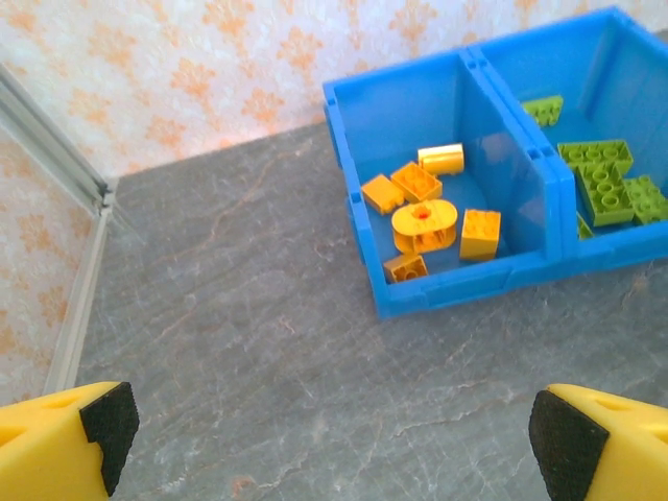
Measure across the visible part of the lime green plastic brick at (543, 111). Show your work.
True size ≈ 3.3 cm
Opposite edges: (541, 98), (547, 125)
Size in pixels = sqrt((547 - 541)^2 + (125 - 98)^2) = 28 px
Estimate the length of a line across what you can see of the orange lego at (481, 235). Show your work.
True size ≈ 3.2 cm
Opposite edges: (461, 233), (498, 237)
Size in pixels = sqrt((498 - 461)^2 + (237 - 233)^2) = 37 px
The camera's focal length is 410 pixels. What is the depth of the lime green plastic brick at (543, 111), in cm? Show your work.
Depth = focal length * true size / size in pixels = 410 * 3.3 / 28 = 48.3 cm
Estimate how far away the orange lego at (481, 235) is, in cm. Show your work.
Depth = focal length * true size / size in pixels = 410 * 3.2 / 37 = 35.5 cm
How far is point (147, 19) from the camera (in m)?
0.462
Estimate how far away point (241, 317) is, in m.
0.416
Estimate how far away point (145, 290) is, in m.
0.461
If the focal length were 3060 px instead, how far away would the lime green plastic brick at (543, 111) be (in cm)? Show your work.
Depth = focal length * true size / size in pixels = 3060 * 3.3 / 28 = 360.6 cm
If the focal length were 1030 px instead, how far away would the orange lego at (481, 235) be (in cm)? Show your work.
Depth = focal length * true size / size in pixels = 1030 * 3.2 / 37 = 89.1 cm
